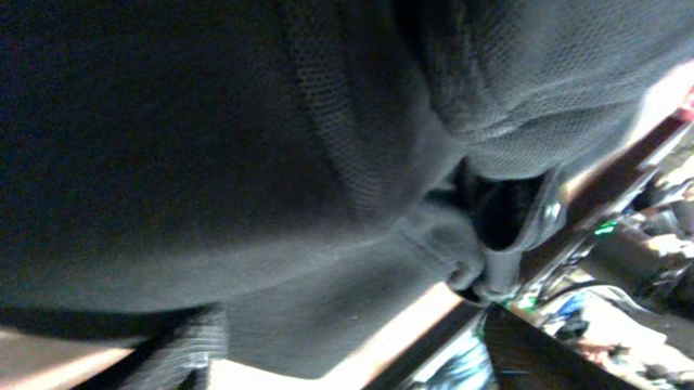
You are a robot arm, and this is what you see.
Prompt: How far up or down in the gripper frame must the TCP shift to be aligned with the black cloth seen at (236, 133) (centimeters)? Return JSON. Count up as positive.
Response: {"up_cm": 5.5}

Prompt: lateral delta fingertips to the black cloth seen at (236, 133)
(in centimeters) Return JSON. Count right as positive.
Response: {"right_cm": -1.9}

